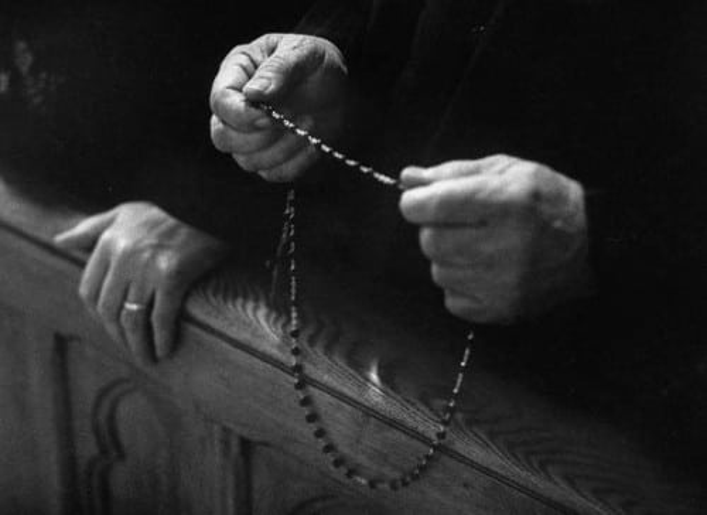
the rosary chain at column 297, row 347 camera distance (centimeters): 80
